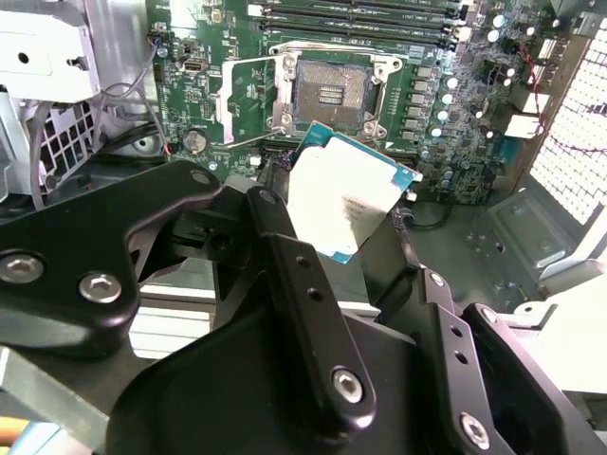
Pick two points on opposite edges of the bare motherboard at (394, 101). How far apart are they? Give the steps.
Actual size: about 29.1 cm
Edge pixels: (159, 101), (527, 101)
Size in pixels = 527 - 159 = 368 px
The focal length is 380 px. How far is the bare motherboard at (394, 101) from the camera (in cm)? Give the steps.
Depth = focal length * actual size / size in pixels = 380 * 29.1 / 368 = 30.0 cm
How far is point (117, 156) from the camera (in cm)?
35.8
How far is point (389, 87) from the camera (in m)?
0.30
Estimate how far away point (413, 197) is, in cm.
33.6
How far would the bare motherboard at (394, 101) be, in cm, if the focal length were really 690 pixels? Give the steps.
Depth = focal length * actual size / size in pixels = 690 * 29.1 / 368 = 54.6 cm
